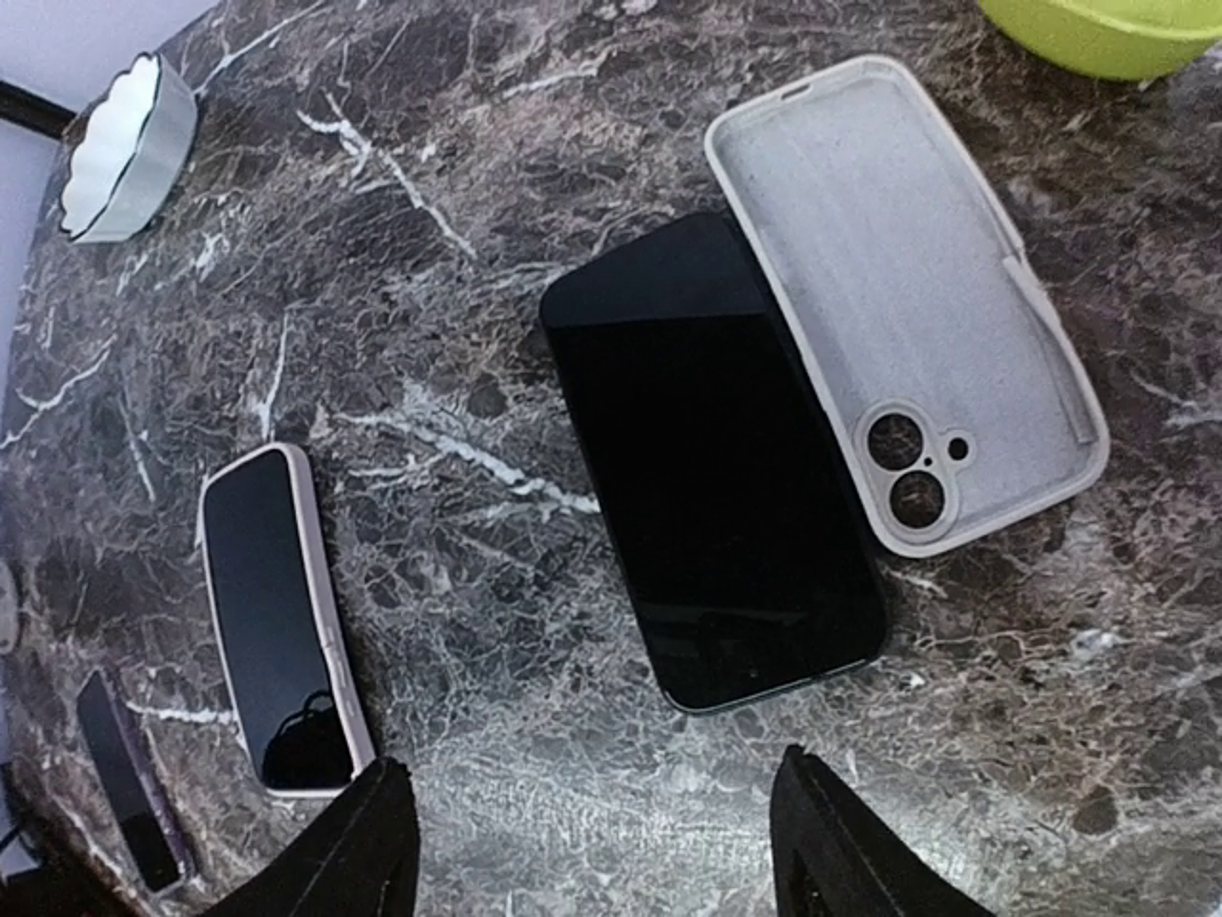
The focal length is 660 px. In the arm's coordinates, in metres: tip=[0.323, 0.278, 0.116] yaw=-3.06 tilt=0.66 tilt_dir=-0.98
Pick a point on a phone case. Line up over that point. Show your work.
Phone case: pixel (944, 367)
Going straight down, the gripper lands at: (712, 676)
Offset right in the picture ≈ 0.070 m
Offset up in the picture ≈ 0.086 m
Picture right, in the arm's axes = (cos(yaw), sin(yaw)) = (cos(-3.06), sin(-3.06)) = (-0.997, -0.082)
Picture up, in the arm's axes = (-sin(yaw), cos(yaw)) = (0.082, -0.997)
Move = offset right · picture right + offset up · picture up = 0.070 · (-0.997, -0.082) + 0.086 · (0.082, -0.997) = (-0.063, -0.091) m
Goal = tip + move = (0.323, 0.278) + (-0.063, -0.091) = (0.260, 0.187) m
Length of the move = √((-0.063)² + (-0.091)²) = 0.111 m
Lined up before the move (within 0.02 m)? 0.111 ≥ 0.02, so no
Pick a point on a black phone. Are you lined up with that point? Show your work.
Black phone: pixel (149, 831)
Going straight down, the gripper lands at: (712, 676)
Offset right in the picture ≈ -0.334 m
Offset up in the picture ≈ -0.148 m
Picture right, in the arm's axes = (cos(yaw), sin(yaw)) = (cos(-3.06), sin(-3.06)) = (-0.997, -0.082)
Picture up, in the arm's axes = (-sin(yaw), cos(yaw)) = (0.082, -0.997)
Move = offset right · picture right + offset up · picture up = -0.334 · (-0.997, -0.082) + (-0.148) · (0.082, -0.997) = (0.321, 0.175) m
Goal = tip + move = (0.323, 0.278) + (0.321, 0.175) = (0.644, 0.453) m
Length of the move = √(0.321² + 0.175²) = 0.366 m
Lined up (within 0.02 m)? 0.366 ≥ 0.02, so no
